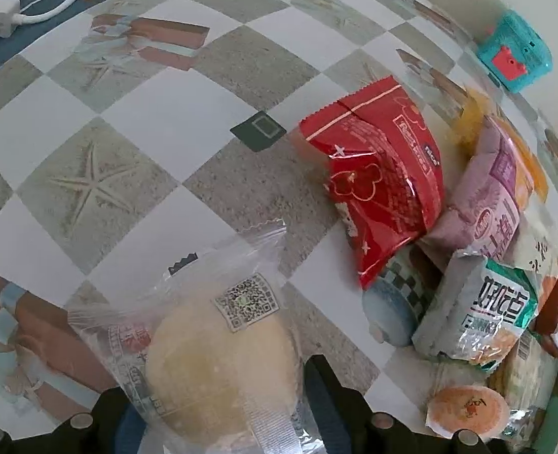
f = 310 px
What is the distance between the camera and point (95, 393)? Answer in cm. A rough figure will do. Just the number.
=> 10
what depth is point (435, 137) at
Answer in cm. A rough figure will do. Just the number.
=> 20
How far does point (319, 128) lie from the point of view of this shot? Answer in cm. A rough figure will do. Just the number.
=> 11
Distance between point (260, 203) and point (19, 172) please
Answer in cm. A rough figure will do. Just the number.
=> 13
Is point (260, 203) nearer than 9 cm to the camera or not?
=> No
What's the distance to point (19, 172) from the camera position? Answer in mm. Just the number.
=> 120
